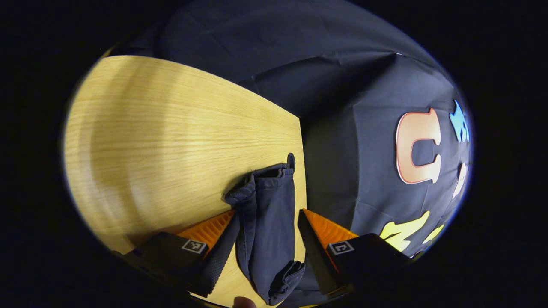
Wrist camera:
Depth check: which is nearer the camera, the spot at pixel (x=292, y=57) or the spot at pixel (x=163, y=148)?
The spot at pixel (x=163, y=148).
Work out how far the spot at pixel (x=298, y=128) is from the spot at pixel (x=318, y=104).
12.6cm.
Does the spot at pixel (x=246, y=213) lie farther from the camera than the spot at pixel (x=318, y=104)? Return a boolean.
False
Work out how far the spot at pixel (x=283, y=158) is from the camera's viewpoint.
29.2cm.
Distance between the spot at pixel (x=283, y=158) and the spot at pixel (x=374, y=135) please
30.0cm.
